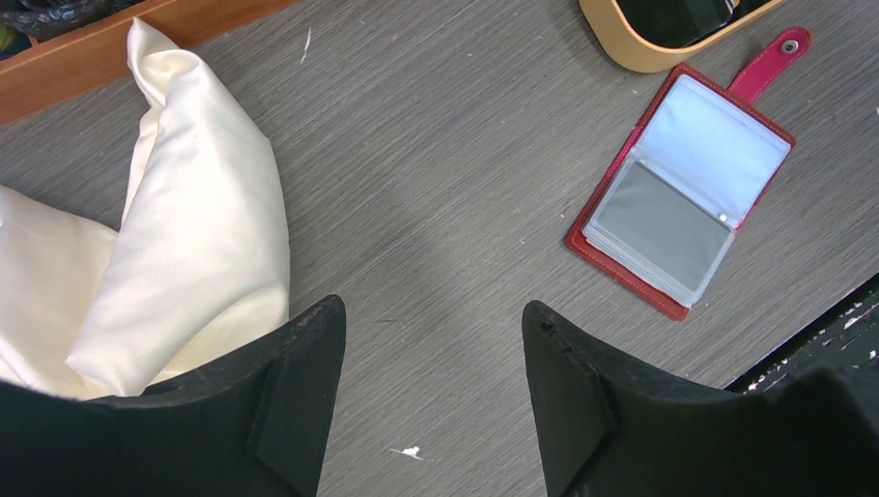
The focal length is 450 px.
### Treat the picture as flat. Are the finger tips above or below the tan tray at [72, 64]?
Below.

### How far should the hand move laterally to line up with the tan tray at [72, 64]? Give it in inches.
8.6 inches left.

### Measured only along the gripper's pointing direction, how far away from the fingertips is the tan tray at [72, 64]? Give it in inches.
6.9 inches.

